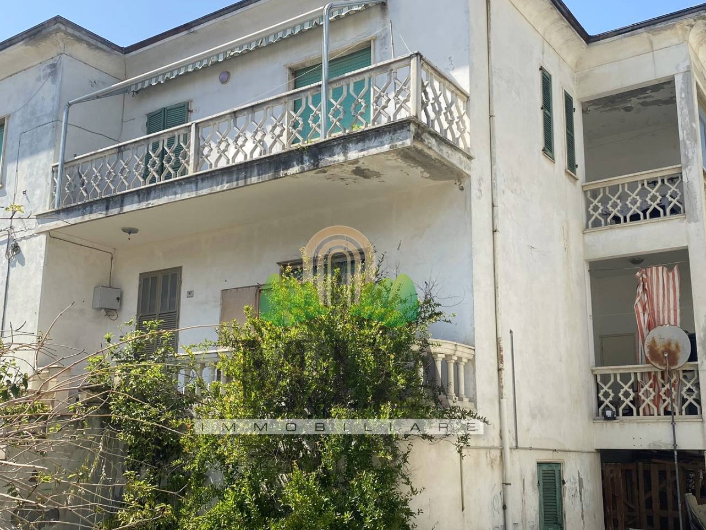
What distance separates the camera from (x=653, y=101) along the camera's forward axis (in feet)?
47.7

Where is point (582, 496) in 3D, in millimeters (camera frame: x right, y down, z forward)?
(3571, 3601, 11919)

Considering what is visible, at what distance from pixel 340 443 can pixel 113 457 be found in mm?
4380

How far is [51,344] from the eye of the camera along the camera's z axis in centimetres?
1297

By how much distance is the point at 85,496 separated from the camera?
390 inches

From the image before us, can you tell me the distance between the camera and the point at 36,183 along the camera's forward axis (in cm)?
1375

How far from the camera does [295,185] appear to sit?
1072 centimetres

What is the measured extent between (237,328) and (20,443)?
3992 mm

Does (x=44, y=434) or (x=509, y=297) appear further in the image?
(x=509, y=297)

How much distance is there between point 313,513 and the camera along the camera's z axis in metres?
7.54

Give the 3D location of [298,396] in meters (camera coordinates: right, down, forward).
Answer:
(-0.60, 1.46, 8.52)

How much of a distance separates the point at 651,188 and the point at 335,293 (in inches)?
266

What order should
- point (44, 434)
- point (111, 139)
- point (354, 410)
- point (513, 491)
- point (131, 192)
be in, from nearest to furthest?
point (44, 434) → point (354, 410) → point (513, 491) → point (131, 192) → point (111, 139)

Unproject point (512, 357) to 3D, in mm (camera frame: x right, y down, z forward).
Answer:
(2191, 1266, 10559)

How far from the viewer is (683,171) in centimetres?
1261

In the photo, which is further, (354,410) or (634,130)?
(634,130)

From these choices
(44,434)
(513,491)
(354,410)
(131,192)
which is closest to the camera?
(44,434)

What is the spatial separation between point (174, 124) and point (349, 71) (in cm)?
383

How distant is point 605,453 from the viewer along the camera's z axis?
1365 cm

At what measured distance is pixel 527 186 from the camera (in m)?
11.7

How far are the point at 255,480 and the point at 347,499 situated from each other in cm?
109

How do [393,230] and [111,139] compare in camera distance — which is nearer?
[393,230]

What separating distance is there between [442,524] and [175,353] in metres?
4.51
